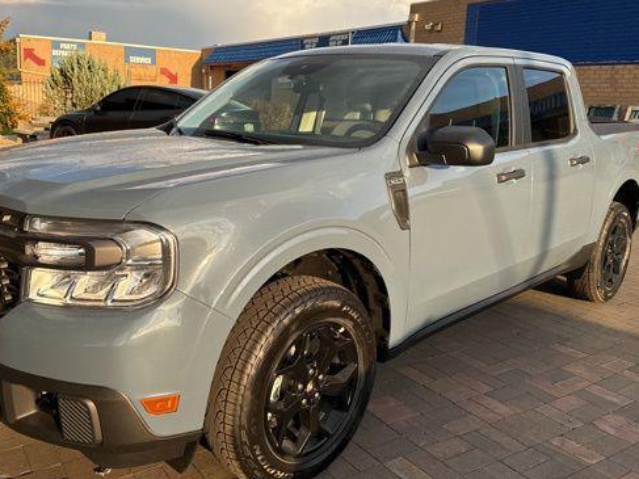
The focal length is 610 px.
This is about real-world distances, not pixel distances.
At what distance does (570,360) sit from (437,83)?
2.08 meters

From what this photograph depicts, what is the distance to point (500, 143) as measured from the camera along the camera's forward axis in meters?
3.60

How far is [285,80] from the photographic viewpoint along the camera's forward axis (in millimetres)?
3651

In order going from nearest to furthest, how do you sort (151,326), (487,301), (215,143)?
(151,326), (215,143), (487,301)

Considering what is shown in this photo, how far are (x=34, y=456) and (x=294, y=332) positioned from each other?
135 centimetres

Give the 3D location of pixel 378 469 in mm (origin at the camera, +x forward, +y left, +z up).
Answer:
(2778, -258, -1012)

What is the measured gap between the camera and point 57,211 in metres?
2.01

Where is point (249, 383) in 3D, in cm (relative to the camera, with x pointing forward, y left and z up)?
(224, 25, -52)

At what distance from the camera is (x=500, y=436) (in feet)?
10.2

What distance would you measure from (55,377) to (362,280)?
1424 mm

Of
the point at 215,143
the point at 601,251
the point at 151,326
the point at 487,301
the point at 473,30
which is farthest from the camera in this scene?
the point at 473,30

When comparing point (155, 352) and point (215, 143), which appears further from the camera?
point (215, 143)

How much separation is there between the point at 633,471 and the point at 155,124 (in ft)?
25.3

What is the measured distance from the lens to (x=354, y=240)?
8.59ft

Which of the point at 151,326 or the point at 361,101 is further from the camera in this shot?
the point at 361,101

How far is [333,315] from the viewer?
2570mm

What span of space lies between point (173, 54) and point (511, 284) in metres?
46.2

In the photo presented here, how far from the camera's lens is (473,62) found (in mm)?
3417

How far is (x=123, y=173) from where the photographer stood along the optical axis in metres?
2.29

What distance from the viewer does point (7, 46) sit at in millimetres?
14003

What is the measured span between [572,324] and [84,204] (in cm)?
380

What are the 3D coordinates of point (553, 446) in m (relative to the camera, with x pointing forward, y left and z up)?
(3.05, -1.12, -0.99)
